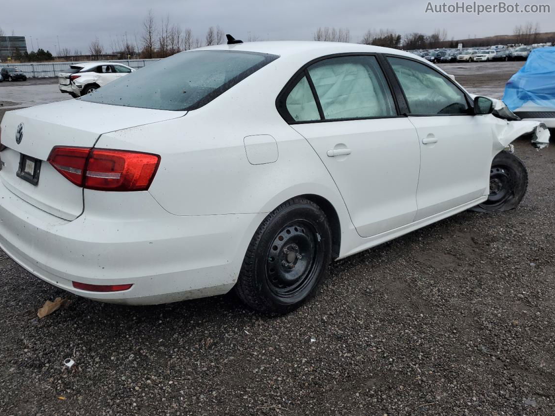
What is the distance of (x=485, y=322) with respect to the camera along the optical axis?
2.96m

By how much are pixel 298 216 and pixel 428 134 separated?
1.39m

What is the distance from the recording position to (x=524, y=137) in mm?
9395

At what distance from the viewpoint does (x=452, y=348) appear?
270cm

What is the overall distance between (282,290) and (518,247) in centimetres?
233

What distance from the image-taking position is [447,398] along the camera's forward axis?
231 centimetres

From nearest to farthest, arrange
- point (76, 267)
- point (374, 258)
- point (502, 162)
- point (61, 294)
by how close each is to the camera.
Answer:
point (76, 267) < point (61, 294) < point (374, 258) < point (502, 162)

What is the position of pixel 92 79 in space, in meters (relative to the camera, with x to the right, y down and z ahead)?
(-7.86, -5.47, 20.52)

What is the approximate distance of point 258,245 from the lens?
8.61ft

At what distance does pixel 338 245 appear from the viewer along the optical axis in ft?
10.4

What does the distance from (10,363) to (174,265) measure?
1.04m

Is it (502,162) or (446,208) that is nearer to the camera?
(446,208)

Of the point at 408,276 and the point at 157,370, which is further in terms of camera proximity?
the point at 408,276

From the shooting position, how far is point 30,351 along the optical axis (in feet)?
8.56

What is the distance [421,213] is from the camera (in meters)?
3.70

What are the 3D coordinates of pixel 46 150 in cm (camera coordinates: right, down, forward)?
(-114, -28, 239)

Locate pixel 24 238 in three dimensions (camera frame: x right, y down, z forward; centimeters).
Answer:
(-131, 16, 250)

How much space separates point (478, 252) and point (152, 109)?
287 cm

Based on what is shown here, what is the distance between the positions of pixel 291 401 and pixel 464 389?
0.84 m

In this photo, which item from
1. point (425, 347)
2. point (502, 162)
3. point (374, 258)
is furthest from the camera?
point (502, 162)

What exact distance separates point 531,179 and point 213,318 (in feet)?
16.8

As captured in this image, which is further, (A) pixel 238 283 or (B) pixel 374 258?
(B) pixel 374 258

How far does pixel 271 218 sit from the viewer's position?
266 cm
